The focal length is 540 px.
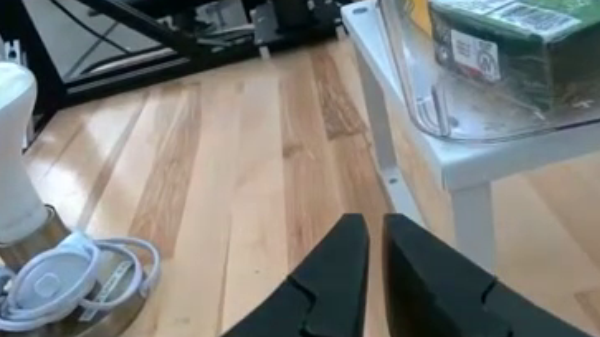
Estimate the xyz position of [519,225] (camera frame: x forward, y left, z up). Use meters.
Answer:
(0.343, -0.143, -0.037)

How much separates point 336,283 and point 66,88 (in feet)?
2.652

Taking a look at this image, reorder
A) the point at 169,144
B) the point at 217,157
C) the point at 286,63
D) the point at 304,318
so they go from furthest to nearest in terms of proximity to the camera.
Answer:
the point at 286,63
the point at 169,144
the point at 217,157
the point at 304,318

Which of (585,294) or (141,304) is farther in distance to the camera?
(141,304)

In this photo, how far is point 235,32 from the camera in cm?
83.0

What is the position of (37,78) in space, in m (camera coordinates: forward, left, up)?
(0.747, 0.363, 0.125)

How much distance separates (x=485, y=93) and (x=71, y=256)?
0.245m

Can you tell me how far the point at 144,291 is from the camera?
372 millimetres

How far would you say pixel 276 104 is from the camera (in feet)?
1.947

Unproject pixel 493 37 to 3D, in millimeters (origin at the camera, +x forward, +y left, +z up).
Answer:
(181, -67, 46)

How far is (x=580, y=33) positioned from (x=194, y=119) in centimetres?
49.8

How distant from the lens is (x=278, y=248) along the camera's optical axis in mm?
387

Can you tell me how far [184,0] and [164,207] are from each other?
2.354 ft

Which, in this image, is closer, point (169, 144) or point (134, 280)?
point (134, 280)

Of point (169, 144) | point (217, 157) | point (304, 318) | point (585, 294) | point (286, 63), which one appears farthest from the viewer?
point (286, 63)

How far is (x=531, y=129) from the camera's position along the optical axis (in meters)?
0.179

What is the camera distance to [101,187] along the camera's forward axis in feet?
1.746

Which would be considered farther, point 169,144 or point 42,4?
point 42,4

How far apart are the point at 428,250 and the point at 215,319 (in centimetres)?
28.1

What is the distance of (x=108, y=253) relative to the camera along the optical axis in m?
0.391

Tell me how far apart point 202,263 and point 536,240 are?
0.228m

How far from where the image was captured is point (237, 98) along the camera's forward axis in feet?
2.105

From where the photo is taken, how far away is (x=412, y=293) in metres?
0.080
